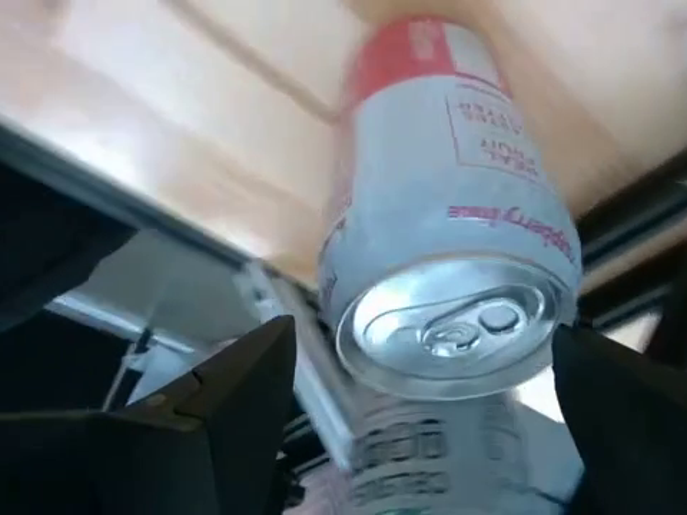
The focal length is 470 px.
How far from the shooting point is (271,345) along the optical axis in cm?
8.8

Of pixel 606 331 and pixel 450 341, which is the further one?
pixel 606 331

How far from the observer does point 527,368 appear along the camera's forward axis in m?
0.115

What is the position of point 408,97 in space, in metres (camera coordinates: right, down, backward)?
(0.017, -0.042, -0.121)

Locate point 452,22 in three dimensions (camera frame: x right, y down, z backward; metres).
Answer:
(0.039, -0.084, -0.163)

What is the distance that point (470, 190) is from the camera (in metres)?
0.096

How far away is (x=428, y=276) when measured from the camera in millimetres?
93

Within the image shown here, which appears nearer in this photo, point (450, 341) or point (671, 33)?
point (450, 341)

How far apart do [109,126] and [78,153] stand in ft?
0.088

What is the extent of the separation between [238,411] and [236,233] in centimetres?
19.2

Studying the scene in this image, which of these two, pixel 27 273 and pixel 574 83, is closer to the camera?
pixel 574 83

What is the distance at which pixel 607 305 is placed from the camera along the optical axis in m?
0.234

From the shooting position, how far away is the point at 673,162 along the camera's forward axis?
188 mm

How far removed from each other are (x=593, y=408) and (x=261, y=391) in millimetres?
64

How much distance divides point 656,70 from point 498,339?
13.5cm

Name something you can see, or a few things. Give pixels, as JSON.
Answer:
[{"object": "red band", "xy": [404, 55]}]

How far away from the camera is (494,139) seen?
4.24 inches

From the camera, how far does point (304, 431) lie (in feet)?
1.294
